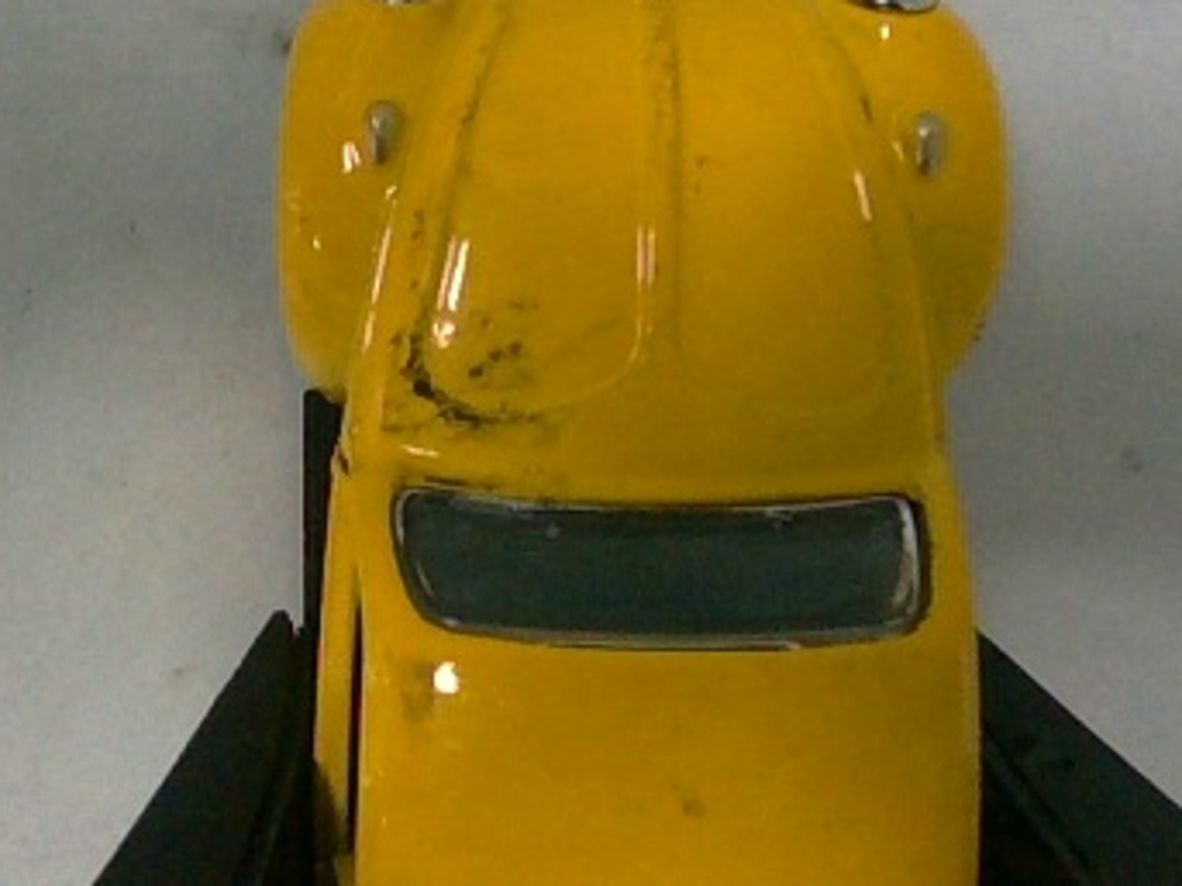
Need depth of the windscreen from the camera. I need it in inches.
3 in
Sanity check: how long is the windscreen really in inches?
1 in
